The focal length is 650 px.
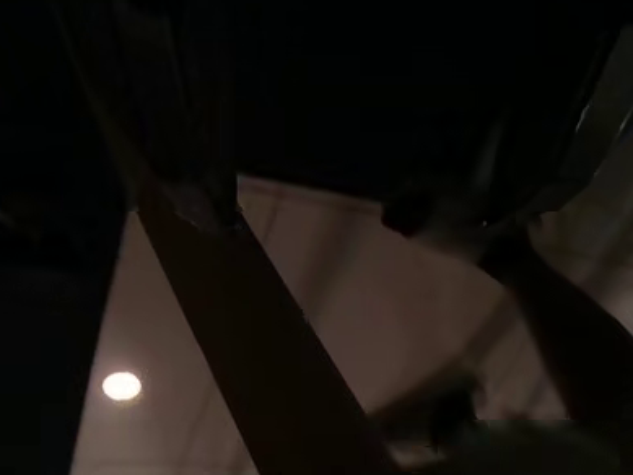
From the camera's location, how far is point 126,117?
0.08 metres

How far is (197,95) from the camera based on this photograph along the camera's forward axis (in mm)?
77

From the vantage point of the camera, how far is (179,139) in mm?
81

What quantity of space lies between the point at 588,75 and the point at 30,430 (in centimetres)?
91.8

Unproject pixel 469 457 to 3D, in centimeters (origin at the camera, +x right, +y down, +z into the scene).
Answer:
(2.5, 3.5, 10.1)

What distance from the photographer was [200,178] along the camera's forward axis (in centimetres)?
8.7

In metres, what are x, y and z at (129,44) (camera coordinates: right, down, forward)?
(-0.019, -0.020, 0.068)

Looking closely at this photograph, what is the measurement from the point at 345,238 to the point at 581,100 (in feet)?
2.95

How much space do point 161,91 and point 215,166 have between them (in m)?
0.02

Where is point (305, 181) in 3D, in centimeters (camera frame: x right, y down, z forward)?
(-1.5, -7.1, 84.5)

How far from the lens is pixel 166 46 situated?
0.07m

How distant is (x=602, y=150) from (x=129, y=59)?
0.06 meters

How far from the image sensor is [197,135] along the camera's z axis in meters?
0.08

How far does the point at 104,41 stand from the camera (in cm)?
6.9

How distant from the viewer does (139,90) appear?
0.07 meters

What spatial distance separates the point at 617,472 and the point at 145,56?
81 mm

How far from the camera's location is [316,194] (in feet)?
3.03
